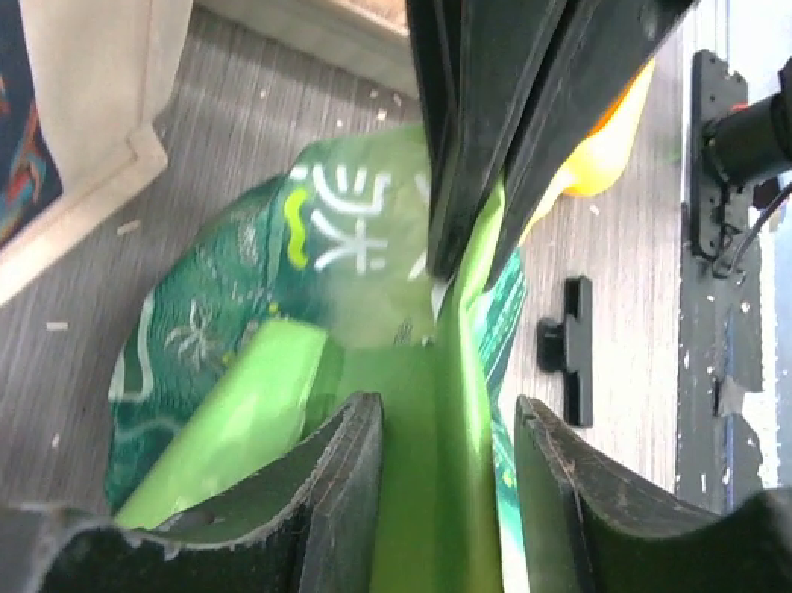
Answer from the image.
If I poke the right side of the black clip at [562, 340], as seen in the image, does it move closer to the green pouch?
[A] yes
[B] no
[A] yes
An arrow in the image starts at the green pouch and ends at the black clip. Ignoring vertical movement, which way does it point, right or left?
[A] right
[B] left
[A] right
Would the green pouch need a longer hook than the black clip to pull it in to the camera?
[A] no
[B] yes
[A] no
